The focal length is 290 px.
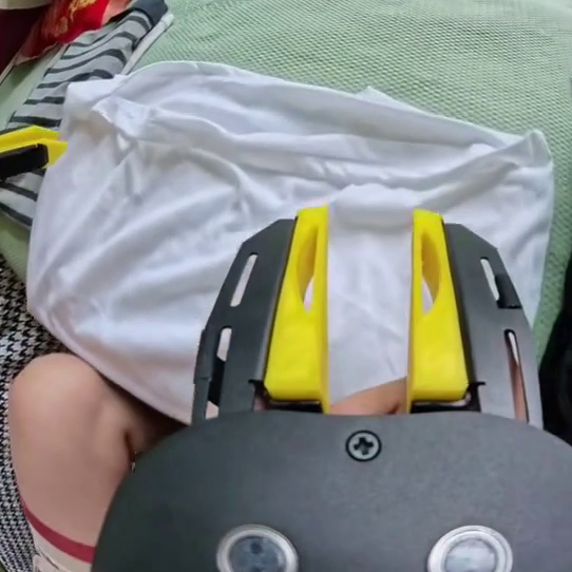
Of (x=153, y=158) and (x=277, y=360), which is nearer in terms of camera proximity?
(x=277, y=360)

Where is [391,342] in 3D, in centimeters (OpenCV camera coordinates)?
(7.2, 4.2, 20.1)

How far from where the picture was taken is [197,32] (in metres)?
0.317

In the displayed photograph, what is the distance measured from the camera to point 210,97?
0.917 feet

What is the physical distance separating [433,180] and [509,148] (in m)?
0.076

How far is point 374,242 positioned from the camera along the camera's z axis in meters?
0.216

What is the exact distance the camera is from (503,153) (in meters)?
0.178

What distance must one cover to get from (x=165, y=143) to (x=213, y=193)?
0.095m

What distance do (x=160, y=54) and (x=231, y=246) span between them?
1.045 feet

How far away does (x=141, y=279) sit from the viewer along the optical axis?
268 mm

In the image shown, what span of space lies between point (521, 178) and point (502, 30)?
232 mm

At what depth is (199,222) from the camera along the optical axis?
0.856ft

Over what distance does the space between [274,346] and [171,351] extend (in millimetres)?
204

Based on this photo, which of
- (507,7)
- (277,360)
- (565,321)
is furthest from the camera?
(507,7)

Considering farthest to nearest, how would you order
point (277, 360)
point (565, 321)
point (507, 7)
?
point (507, 7) > point (565, 321) > point (277, 360)

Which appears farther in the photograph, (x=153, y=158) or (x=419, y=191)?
(x=153, y=158)

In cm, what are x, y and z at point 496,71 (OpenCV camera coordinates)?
(21.2, -22.4, 19.9)

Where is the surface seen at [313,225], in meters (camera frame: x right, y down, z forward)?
(0.009, -0.021, 0.102)

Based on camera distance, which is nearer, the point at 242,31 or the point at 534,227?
the point at 534,227

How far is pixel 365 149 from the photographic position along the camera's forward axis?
22.7 centimetres

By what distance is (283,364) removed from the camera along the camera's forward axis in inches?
2.86

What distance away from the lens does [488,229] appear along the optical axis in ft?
0.612

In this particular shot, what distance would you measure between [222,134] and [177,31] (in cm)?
25.1
